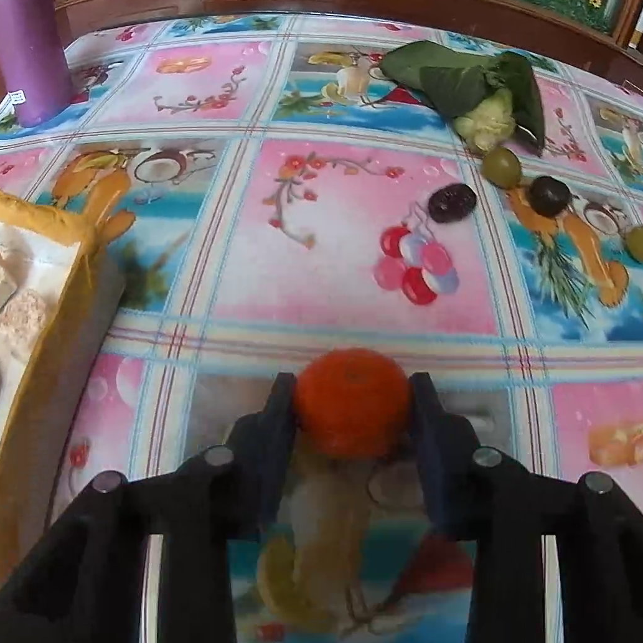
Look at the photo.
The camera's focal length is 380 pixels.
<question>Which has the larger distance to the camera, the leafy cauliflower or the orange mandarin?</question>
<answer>leafy cauliflower</answer>
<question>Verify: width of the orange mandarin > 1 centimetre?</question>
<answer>yep</answer>
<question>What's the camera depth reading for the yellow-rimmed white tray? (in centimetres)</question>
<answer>12.0</answer>
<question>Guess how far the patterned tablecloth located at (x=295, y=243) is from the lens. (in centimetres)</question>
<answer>17.5</answer>
